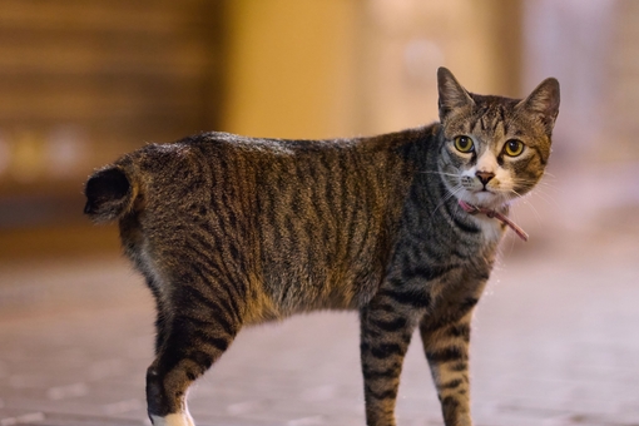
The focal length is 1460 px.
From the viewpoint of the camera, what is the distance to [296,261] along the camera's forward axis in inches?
167

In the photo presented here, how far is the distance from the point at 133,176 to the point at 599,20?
8.45 metres

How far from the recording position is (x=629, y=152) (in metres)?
14.2

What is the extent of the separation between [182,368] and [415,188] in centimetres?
90

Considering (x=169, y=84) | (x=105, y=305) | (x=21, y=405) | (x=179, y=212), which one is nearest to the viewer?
(x=179, y=212)

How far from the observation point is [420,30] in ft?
35.5

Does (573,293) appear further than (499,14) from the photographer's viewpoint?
No

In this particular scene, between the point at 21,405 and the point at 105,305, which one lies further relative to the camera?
the point at 105,305

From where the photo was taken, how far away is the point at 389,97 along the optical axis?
34.9 feet

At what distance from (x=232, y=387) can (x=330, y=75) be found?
16.6 feet

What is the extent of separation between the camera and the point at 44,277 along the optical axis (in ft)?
28.0

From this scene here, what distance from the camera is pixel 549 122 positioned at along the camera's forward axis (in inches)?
174

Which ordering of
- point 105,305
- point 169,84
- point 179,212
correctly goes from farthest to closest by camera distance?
point 169,84 > point 105,305 > point 179,212

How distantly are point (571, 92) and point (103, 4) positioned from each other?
154 inches

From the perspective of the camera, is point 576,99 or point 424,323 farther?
point 576,99

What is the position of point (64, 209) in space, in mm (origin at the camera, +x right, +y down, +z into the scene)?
(-1686, -21, 9594)

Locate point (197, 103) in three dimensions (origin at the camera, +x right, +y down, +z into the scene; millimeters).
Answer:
(-867, -778, 10305)

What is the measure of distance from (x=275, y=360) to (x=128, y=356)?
647 millimetres

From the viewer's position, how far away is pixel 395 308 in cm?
422

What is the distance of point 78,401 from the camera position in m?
5.21

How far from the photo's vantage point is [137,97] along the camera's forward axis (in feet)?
32.3

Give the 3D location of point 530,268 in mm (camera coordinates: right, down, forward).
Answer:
(1464, 387, 10137)

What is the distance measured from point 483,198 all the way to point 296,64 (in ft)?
20.4
